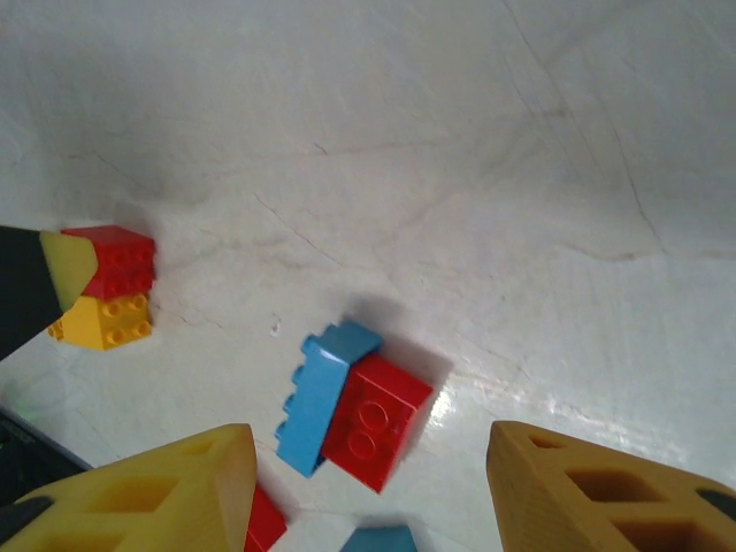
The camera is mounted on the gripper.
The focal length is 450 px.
Distance, the point at (713,76) to the blue lego seen at (313,397)? -> about 6.9in
Camera distance of the blue lego seen at (313,397)? -> about 7.4in
Next, the distance between the point at (36,343) and the point at (478,135). -> about 14.4in
Work out whether the point at (101,100) or the point at (660,175) is the more distant one. -> the point at (101,100)
Estimate how far from the lens the point at (36,343) is. -> about 13.8in
